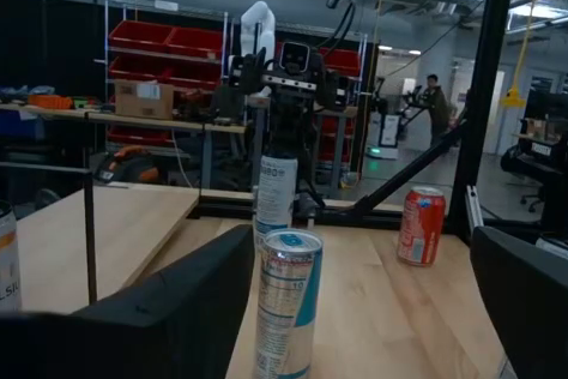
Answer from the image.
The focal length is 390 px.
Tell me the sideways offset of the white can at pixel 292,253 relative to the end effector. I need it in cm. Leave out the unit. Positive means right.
-4.6
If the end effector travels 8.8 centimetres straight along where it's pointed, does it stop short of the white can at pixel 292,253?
Yes.
